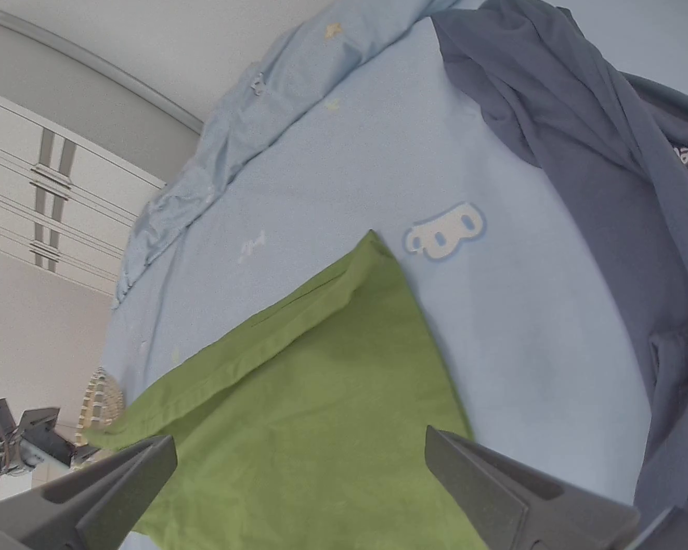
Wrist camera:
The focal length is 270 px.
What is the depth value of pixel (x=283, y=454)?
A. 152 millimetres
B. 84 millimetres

A

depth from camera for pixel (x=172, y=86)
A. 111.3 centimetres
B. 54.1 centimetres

A

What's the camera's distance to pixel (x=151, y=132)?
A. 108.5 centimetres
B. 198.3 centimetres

A

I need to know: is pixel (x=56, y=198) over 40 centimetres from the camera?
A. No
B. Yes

B

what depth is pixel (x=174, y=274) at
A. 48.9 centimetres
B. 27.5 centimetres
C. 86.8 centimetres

A

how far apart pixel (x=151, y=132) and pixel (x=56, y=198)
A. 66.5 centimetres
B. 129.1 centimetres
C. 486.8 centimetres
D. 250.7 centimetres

A

